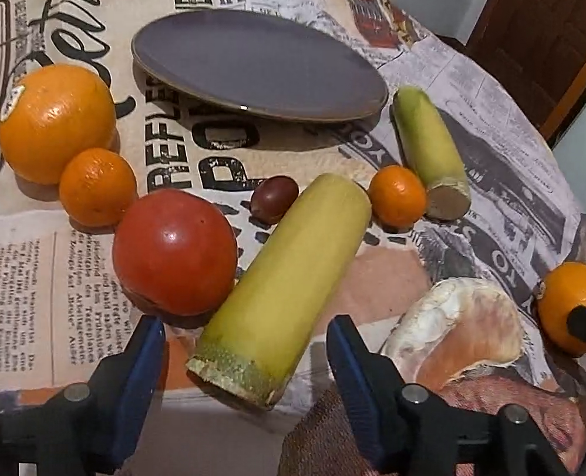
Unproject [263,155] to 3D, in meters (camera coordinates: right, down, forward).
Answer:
(-0.016, -0.047, 0.204)

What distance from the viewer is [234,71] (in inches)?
9.28

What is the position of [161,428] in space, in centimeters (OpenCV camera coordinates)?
(-4.3, 6.6, 10.7)

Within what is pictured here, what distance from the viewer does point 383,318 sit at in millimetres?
158

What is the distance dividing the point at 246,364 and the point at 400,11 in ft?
1.648

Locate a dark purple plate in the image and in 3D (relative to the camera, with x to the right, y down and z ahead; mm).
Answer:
(259, 66), at (-23, -129, 251)

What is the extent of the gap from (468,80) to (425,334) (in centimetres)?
33.7

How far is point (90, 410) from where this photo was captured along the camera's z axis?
0.201 feet

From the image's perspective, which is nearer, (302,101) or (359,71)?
(302,101)

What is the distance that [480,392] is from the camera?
5.57 inches

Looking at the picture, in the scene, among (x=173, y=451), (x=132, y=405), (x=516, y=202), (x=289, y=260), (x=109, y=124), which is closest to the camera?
(x=132, y=405)

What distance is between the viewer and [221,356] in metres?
0.107

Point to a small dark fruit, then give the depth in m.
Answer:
[274, 198], 0.170 m

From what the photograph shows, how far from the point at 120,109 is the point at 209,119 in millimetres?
58

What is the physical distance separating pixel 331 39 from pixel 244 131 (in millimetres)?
160

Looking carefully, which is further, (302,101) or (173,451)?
(302,101)

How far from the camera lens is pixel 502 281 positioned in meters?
0.197

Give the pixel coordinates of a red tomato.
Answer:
(175, 252)

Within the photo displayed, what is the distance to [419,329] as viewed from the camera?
0.442ft

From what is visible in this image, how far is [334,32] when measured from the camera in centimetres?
32.4

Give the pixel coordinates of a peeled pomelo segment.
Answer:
(461, 328)
